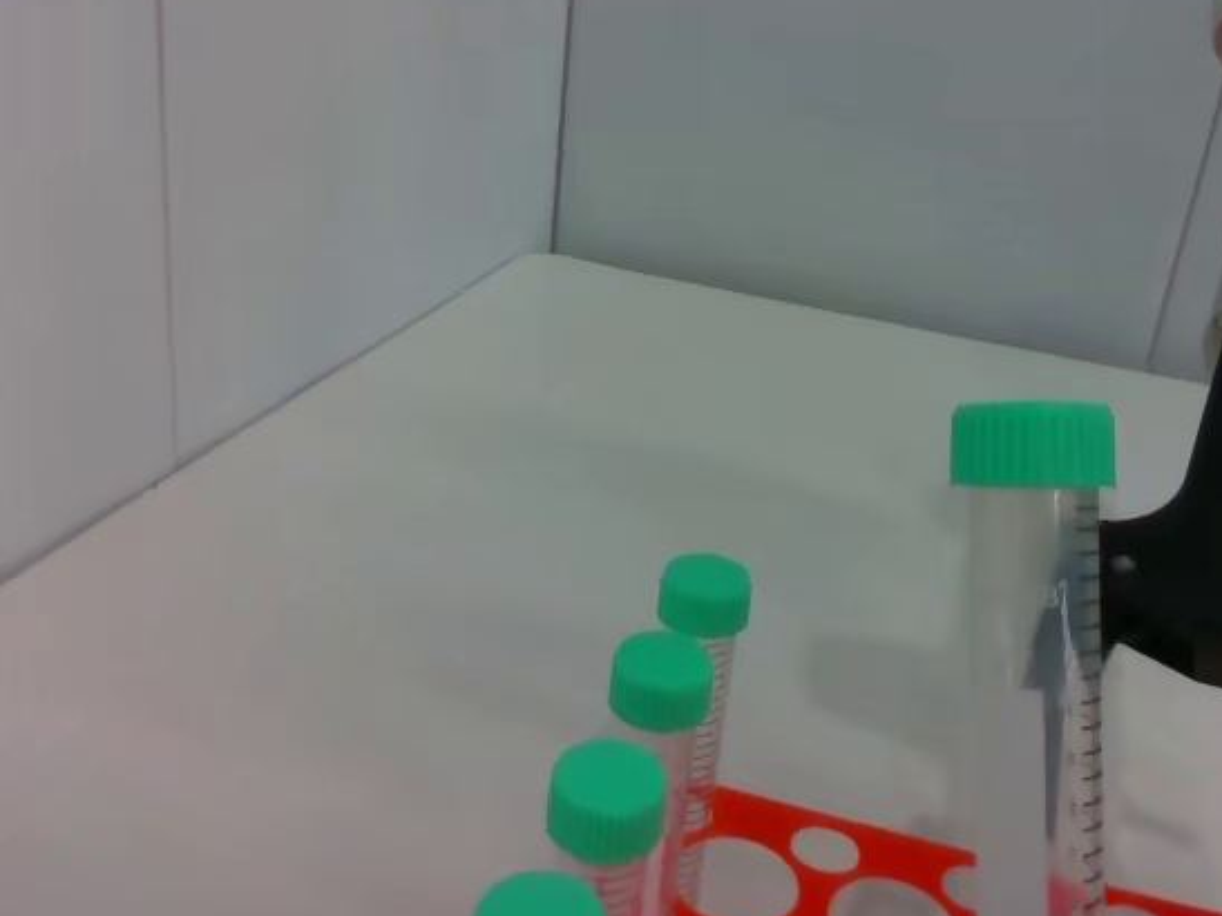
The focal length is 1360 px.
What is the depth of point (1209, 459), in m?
0.38
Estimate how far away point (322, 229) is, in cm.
62.0
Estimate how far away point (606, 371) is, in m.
0.71
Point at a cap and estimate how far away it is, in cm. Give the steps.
Pixel: (707, 588)
Edges: (660, 596), (749, 596)
Apparent size = 749 - 660 = 89 px
Physical size: about 2.0 cm
Depth = focal length * physical size / apparent size = 1360 * 2.0 / 89 = 30.6 cm
